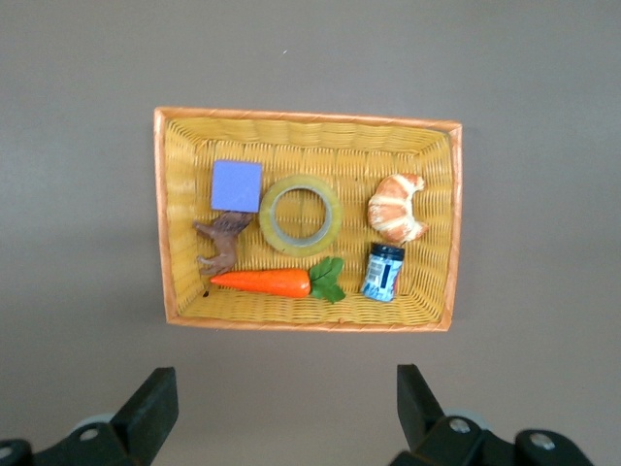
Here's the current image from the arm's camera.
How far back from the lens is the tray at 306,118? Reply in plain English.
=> It's 47.1 cm away.
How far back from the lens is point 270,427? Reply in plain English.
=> It's 59.8 cm away.
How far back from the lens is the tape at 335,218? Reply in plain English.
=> It's 50.5 cm away.
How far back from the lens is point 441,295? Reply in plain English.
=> It's 53.3 cm away.
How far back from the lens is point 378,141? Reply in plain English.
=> It's 51.5 cm away.
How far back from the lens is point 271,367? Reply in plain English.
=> It's 58.5 cm away.
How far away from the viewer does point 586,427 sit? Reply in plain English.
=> About 62.8 cm from the camera.
